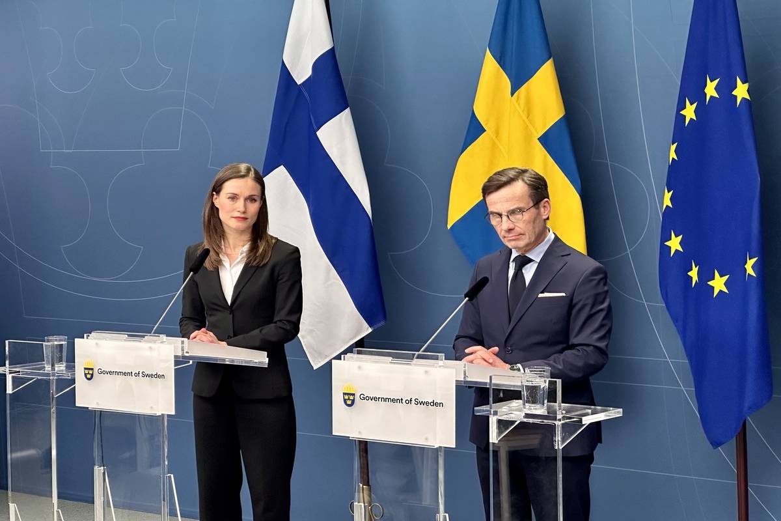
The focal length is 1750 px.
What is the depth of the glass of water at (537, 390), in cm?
407.8
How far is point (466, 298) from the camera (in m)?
4.684
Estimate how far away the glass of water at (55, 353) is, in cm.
584.8
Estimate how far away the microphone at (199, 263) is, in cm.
572.3
